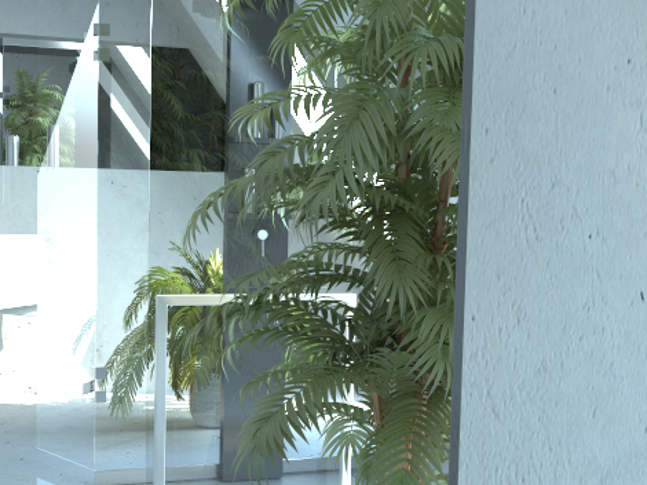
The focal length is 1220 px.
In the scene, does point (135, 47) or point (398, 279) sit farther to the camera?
point (398, 279)

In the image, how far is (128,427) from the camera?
1.55 meters

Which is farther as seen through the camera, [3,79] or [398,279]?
[398,279]

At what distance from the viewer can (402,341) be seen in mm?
1659

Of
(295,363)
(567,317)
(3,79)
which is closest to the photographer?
(3,79)

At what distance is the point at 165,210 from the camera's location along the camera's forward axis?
5.07 feet

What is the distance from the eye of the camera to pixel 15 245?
1489 mm

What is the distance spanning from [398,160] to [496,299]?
9.4 inches

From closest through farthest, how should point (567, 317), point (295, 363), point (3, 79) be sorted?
point (3, 79), point (295, 363), point (567, 317)

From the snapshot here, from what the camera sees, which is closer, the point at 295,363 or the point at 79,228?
the point at 79,228

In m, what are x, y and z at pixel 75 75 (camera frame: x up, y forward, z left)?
(0.20, 1.50, 0.30)

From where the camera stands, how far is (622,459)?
1768mm

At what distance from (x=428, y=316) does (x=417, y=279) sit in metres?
0.05

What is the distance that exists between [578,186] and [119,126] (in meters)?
0.64

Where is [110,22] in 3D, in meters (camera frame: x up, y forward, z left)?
(0.26, 1.51, 0.25)

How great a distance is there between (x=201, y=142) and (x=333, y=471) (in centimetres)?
47

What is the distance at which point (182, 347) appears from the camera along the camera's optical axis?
5.12ft

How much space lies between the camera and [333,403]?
1.63m

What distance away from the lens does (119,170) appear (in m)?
1.52

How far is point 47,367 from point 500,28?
74 centimetres

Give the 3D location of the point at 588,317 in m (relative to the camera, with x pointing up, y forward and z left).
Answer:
(-0.11, 1.73, -0.38)

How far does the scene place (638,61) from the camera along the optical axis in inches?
68.2

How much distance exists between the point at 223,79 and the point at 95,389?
0.42m
